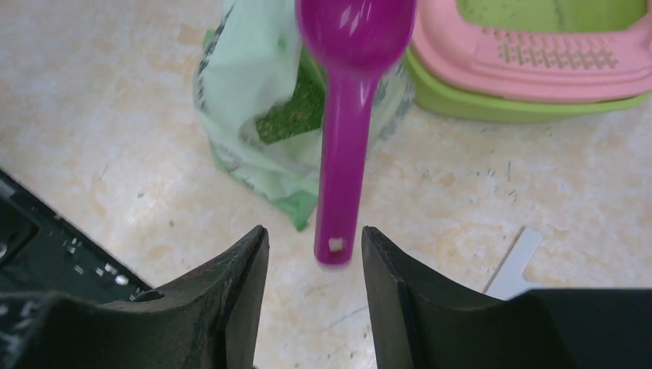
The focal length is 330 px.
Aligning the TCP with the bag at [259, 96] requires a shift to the left.
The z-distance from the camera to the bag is 17.3 cm.
